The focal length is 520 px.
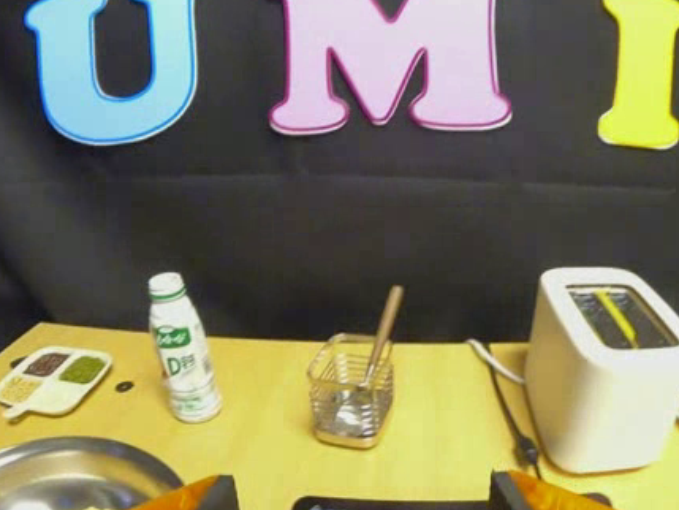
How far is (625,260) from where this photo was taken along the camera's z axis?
0.827 meters

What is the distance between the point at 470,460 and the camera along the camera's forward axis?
1.637ft

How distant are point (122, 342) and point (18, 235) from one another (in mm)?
306

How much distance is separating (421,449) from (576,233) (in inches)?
20.45

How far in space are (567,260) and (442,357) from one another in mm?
319

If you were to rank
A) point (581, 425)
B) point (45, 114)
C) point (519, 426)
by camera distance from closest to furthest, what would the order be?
point (581, 425), point (519, 426), point (45, 114)

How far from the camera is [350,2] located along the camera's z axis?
28.12 inches

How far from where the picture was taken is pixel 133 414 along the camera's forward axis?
61.1cm

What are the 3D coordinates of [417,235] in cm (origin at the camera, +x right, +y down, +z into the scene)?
(12.9, -3.7, 84.5)

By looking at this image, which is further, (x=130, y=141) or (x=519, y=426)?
(x=130, y=141)

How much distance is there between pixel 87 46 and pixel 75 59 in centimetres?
3.3

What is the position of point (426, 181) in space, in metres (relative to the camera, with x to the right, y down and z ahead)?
(0.140, -0.135, 0.811)

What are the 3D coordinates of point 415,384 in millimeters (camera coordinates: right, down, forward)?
(101, 197, 661)

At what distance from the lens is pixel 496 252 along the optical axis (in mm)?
844

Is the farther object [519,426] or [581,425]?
[519,426]

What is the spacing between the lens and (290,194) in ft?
2.745

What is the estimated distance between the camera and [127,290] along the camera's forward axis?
0.907 meters

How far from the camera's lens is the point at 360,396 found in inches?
20.69

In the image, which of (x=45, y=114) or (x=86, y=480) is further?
(x=45, y=114)

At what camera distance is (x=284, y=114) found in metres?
0.788

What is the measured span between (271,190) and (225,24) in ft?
1.071

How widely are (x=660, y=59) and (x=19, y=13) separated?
114.0cm

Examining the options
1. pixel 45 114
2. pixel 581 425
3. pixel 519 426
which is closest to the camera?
pixel 581 425
